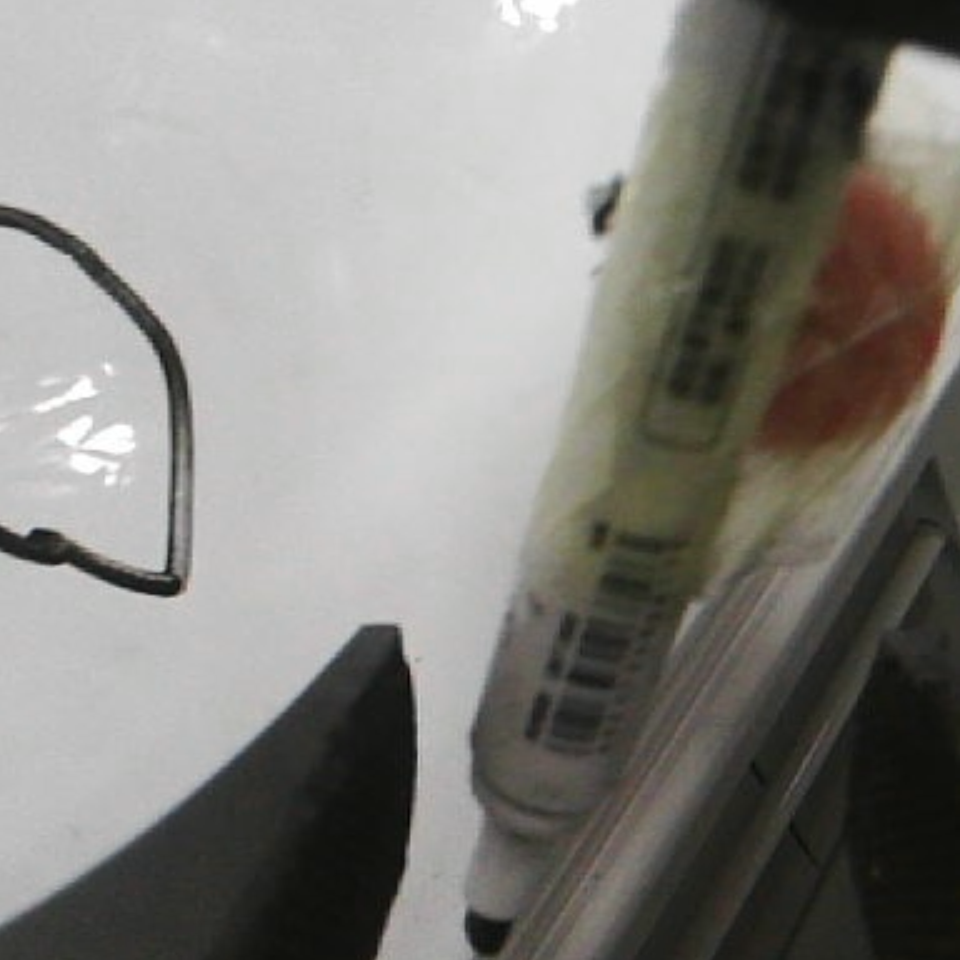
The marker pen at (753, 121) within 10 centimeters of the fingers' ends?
Yes
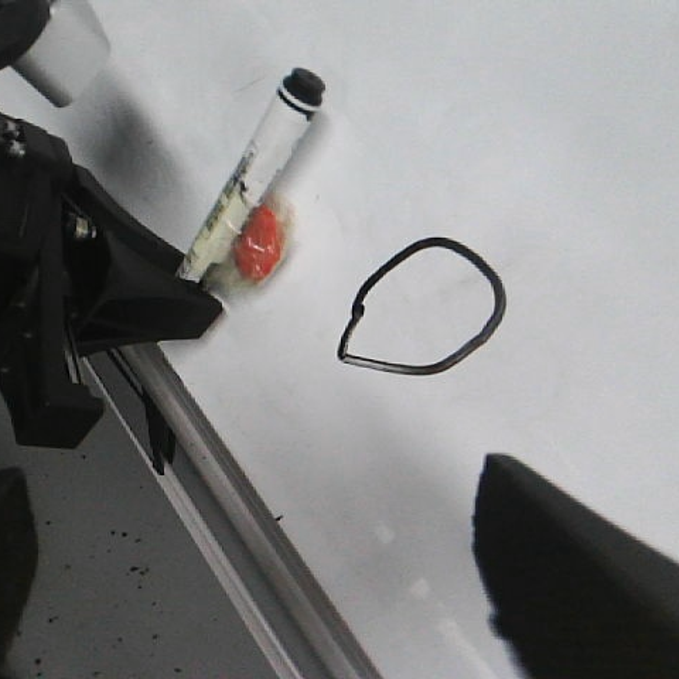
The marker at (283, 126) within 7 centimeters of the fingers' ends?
No
